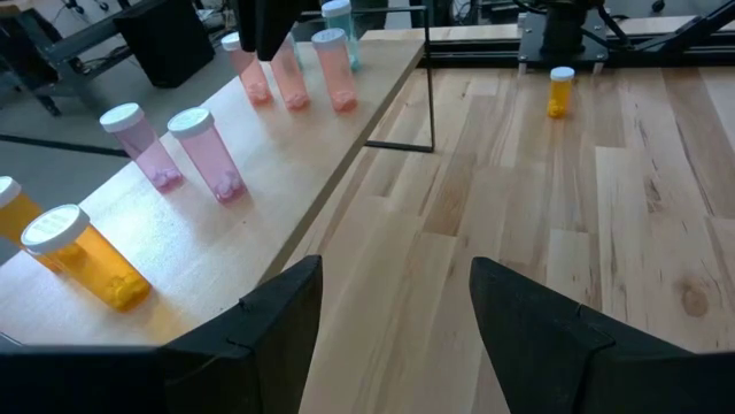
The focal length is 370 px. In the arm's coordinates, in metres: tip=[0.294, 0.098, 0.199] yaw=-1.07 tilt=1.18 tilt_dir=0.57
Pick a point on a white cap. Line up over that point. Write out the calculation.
White cap: at (52, 231)
Where the gripper would land: below the picture
Gap right in the picture ≈ -0.160 m
Gap up in the picture ≈ 0.051 m
Picture right, in the arm's axes = (cos(yaw), sin(yaw)) = (cos(-1.07), sin(-1.07)) = (0.480, -0.877)
Picture up, in the arm's axes = (-sin(yaw), cos(yaw)) = (0.877, 0.480)
Move = gap right · picture right + gap up · picture up = -0.160 · (0.480, -0.877) + 0.051 · (0.877, 0.480) = (-0.032, 0.165) m
Target = tip + move = (0.294, 0.098) + (-0.032, 0.165) = (0.262, 0.263) m
Distance to move = √((-0.032)² + 0.165²) = 0.168 m
Lined up before the move (within 0.02 m)? 0.168 ≥ 0.02, so no
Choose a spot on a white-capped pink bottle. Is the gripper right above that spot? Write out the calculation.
White-capped pink bottle: at (330, 39)
Where the gripper would land: below the picture
Gap right in the picture ≈ -0.044 m
Gap up in the picture ≈ 0.250 m
Picture right, in the arm's axes = (cos(yaw), sin(yaw)) = (cos(-1.07), sin(-1.07)) = (0.480, -0.877)
Picture up, in the arm's axes = (-sin(yaw), cos(yaw)) = (0.877, 0.480)
Move = gap right · picture right + gap up · picture up = -0.044 · (0.480, -0.877) + 0.250 · (0.877, 0.480) = (0.198, 0.159) m
Target = tip + move = (0.294, 0.098) + (0.198, 0.159) = (0.492, 0.257) m
Distance to move = √(0.198² + 0.159²) = 0.254 m
Lined up (within 0.02 m)? 0.254 ≥ 0.02, so no
